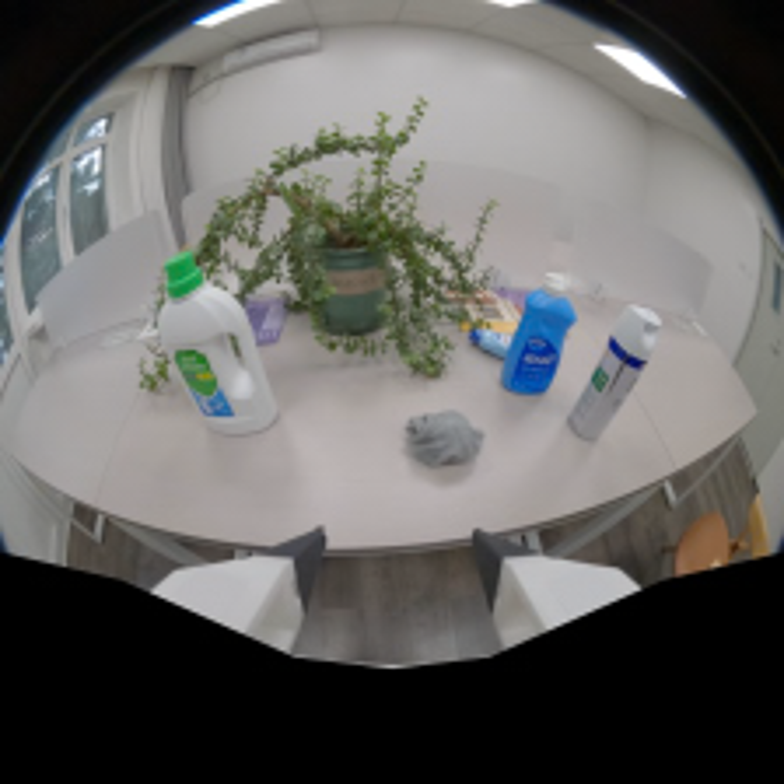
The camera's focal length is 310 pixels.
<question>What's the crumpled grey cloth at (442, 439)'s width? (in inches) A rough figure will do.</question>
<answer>3 in</answer>
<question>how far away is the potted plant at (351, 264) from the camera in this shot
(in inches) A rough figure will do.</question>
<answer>17 in</answer>
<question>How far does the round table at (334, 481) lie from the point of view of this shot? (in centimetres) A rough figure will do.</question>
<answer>35 cm</answer>
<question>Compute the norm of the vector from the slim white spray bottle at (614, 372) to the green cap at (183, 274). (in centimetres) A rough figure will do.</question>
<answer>51 cm</answer>
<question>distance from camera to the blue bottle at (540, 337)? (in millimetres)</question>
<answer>382 mm</answer>
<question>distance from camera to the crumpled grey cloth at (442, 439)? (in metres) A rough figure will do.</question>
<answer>0.34 m</answer>
